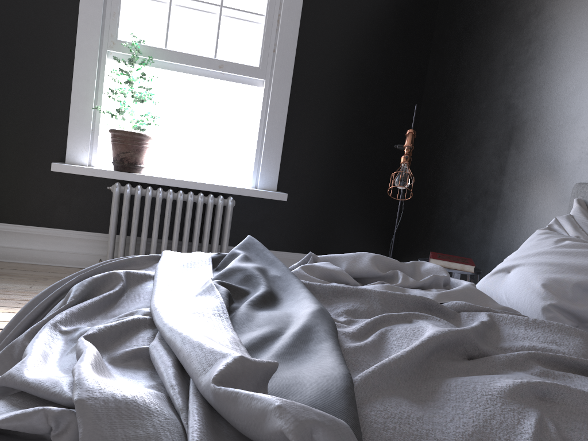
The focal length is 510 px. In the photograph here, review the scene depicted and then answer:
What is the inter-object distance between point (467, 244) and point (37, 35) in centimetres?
394

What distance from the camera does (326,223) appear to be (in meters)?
5.09

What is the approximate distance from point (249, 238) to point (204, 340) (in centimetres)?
120

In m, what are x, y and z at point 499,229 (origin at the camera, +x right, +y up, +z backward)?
(1.52, 0.01, -3.76)

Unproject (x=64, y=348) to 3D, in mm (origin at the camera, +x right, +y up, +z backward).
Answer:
(-587, -301, -1303)

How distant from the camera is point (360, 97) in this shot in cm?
498

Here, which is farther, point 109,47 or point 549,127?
point 109,47

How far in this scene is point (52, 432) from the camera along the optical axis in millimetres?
807

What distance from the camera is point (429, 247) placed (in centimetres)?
469

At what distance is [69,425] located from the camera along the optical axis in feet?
2.66

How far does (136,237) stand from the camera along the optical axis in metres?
4.48

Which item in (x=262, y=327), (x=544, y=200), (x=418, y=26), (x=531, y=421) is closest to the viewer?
(x=531, y=421)

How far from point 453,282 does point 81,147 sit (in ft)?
11.0

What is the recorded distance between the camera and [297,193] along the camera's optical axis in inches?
196

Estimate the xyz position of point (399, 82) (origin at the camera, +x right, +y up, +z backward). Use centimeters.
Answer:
(105, 147, -505)

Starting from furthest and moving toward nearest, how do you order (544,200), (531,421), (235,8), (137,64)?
(235,8)
(137,64)
(544,200)
(531,421)

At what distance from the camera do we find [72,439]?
79 centimetres

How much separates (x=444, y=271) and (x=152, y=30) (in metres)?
3.38

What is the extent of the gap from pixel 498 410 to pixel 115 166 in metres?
3.86

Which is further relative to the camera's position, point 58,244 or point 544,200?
point 58,244

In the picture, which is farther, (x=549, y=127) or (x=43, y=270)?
(x=43, y=270)

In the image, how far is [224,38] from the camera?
4508 millimetres

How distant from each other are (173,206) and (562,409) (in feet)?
13.1
